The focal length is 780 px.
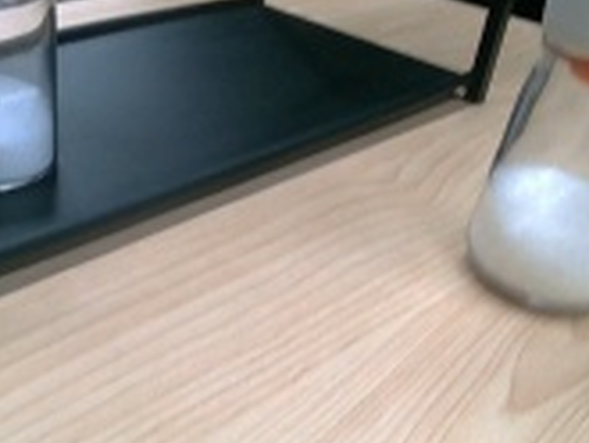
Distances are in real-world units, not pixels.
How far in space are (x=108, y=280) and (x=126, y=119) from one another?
0.145 meters

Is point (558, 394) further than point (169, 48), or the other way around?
point (169, 48)

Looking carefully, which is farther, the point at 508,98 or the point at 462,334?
the point at 508,98

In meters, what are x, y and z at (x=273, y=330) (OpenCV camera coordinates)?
(-0.010, 0.046, 0.332)

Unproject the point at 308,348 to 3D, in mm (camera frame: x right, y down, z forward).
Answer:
(5, 53, 327)

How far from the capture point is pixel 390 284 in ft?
1.236

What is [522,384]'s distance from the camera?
1.077ft

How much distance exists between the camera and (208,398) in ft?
0.952

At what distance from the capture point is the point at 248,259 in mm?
378

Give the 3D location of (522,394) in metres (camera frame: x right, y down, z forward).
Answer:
(0.088, 0.069, 0.322)

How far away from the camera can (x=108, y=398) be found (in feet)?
0.923

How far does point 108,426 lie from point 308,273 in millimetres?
136

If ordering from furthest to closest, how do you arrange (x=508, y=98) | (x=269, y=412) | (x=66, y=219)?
(x=508, y=98), (x=66, y=219), (x=269, y=412)

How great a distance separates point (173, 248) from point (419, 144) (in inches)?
8.54

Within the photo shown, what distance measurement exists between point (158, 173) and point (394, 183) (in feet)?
0.471

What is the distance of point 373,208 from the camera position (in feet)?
1.444

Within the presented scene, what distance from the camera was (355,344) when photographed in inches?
13.12

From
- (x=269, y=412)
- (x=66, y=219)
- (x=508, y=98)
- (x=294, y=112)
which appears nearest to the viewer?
(x=269, y=412)

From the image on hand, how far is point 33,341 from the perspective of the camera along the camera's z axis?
30.1 centimetres

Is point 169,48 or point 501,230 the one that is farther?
point 169,48

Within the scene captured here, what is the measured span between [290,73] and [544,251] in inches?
10.13

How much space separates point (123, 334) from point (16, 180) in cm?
11.4

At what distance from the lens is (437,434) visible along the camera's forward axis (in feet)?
0.969
